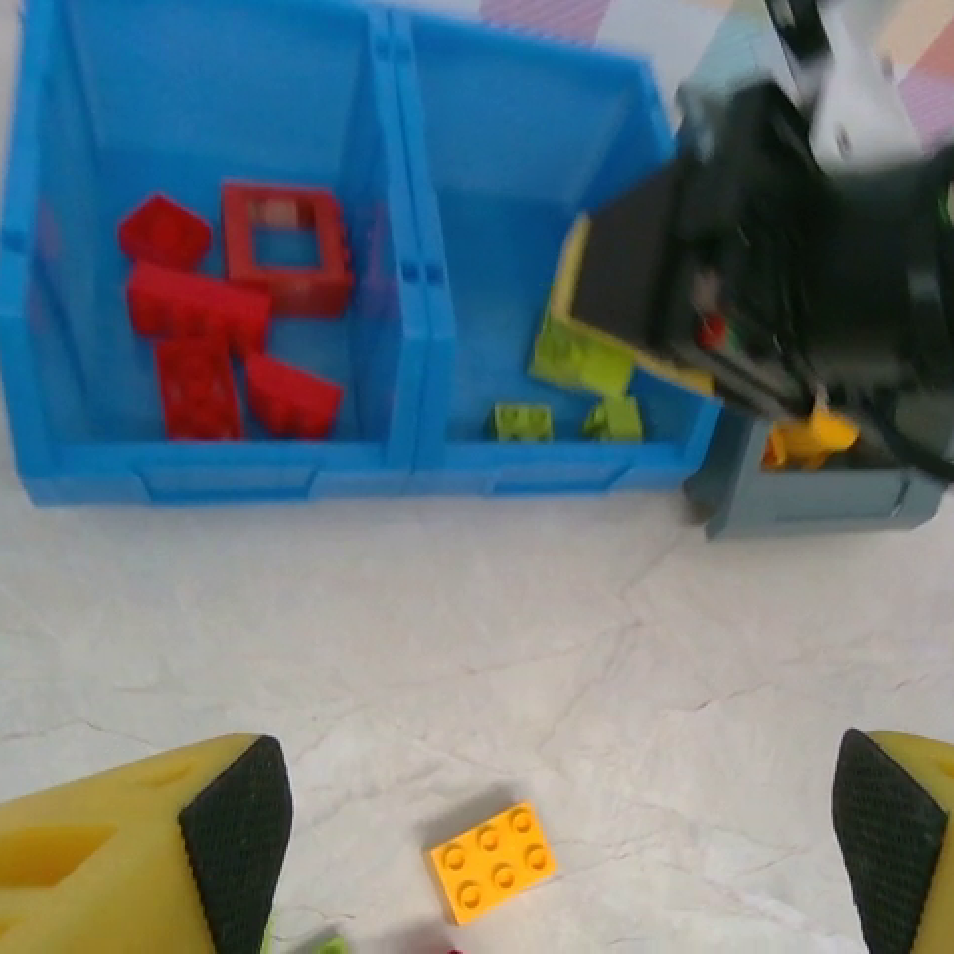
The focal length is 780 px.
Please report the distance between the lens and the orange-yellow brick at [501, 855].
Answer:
13.0 in
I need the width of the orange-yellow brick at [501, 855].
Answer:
1.2 in
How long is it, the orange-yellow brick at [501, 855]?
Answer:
1.9 in
